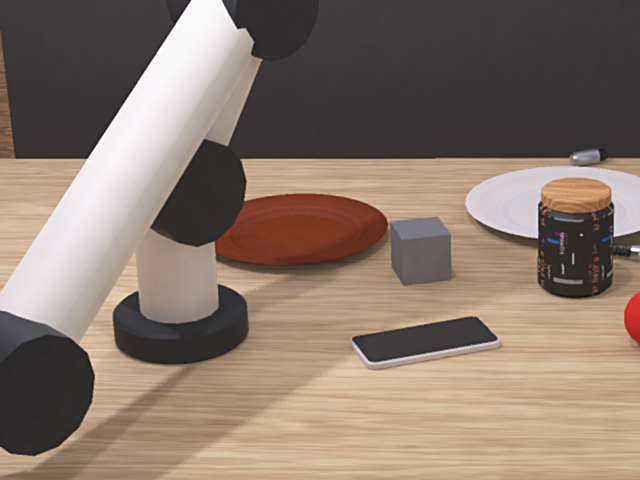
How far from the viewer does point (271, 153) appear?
258.2 centimetres

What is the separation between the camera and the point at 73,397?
1.494 metres

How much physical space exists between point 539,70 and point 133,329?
920 mm

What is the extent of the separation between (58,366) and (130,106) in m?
0.297

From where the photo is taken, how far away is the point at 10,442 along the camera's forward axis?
4.801ft

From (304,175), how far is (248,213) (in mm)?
172

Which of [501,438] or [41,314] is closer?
[41,314]

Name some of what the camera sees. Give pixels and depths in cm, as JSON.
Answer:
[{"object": "cube", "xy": [420, 250], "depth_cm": 194.4}, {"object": "phone", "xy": [424, 342], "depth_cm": 179.9}]

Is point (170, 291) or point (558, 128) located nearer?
point (170, 291)

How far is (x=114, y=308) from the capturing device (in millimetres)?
1932

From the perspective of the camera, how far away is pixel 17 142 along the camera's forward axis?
8.604 ft

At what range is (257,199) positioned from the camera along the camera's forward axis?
2.190 meters

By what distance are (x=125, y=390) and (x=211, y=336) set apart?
0.108m

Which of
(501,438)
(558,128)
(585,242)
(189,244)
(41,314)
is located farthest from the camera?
(558,128)

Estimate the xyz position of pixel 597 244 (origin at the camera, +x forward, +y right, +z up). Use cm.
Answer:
(187.9, 30.1, -0.5)

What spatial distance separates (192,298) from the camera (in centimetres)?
179.9

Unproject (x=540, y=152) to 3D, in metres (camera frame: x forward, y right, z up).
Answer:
(2.533, 0.323, 0.128)

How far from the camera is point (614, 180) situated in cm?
220.1
